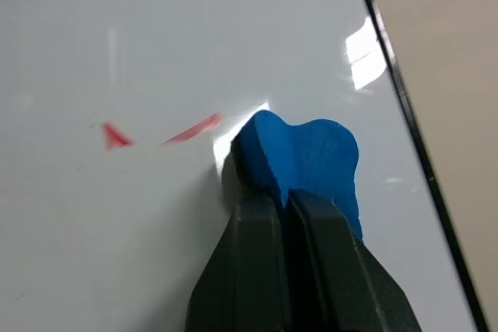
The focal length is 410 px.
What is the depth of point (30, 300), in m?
0.092
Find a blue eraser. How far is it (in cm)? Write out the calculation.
Position in the image: (311, 157)
Edges: (237, 138), (354, 182)
Span in the image = √((354 − 237)² + (182 − 138)²) = 125 px
True span ≈ 3.3 cm
Depth = focal length × true span ÷ span in the image = 410 × 3.3 ÷ 125 = 10.8 cm
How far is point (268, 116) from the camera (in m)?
0.116
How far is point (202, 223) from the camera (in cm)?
10.7
